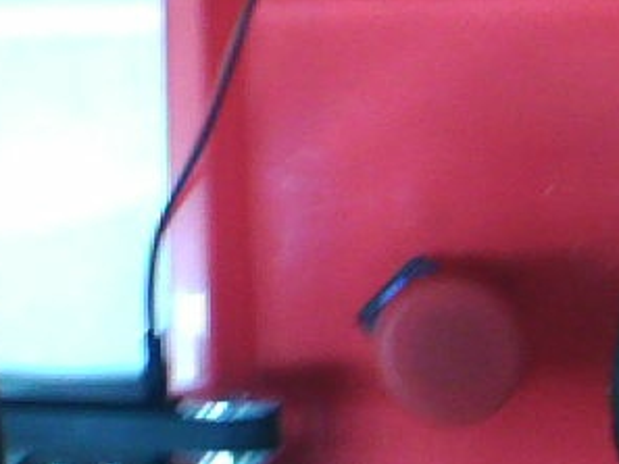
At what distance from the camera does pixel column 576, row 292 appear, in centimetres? Roughly 33.3 cm
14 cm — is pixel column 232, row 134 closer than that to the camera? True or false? False
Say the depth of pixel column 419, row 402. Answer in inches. Roughly 10.3 in
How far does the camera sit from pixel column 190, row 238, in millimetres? Roughly 318 mm
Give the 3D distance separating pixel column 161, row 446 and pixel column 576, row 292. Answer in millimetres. Roughly 140 mm
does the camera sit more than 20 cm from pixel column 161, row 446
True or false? True
